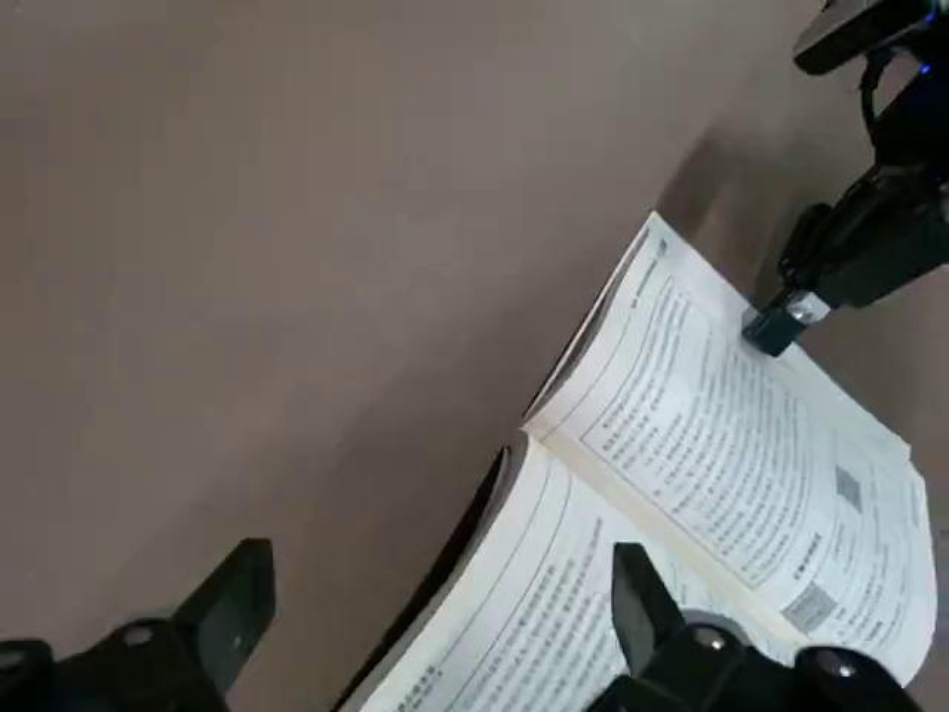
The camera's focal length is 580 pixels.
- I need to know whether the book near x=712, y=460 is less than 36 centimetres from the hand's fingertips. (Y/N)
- Y
